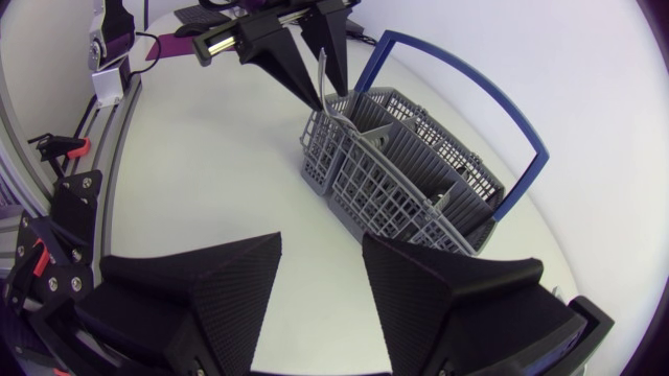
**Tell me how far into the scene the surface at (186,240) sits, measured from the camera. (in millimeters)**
221 millimeters

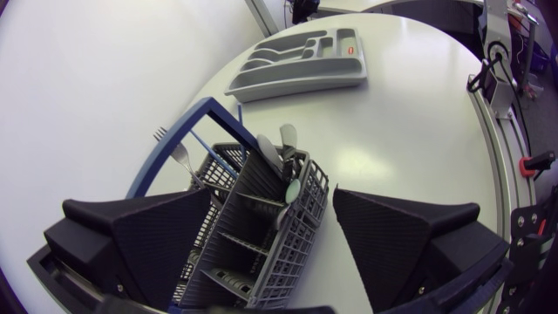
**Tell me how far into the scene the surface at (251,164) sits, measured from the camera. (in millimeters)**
233 millimeters

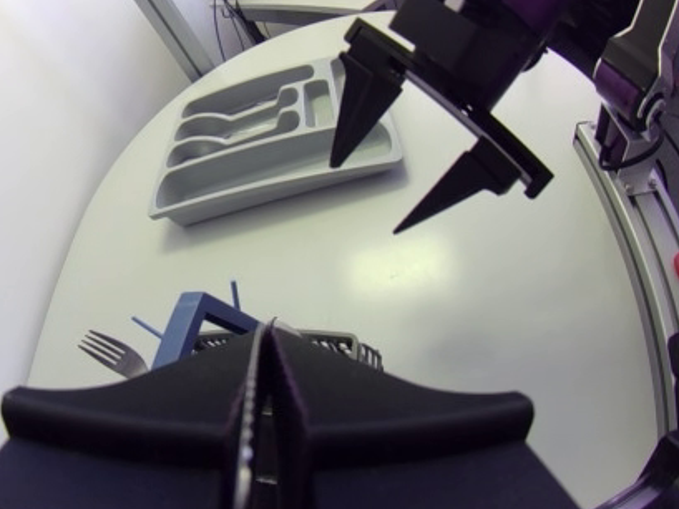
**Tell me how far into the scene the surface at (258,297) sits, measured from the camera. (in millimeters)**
436 millimeters

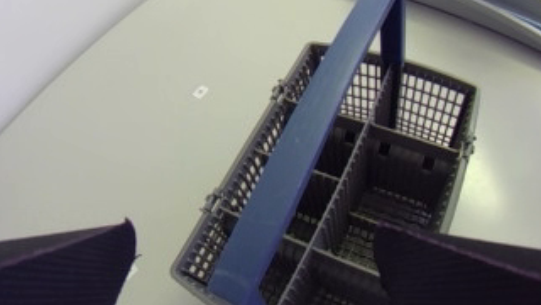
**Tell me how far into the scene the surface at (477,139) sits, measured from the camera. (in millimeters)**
364 millimeters

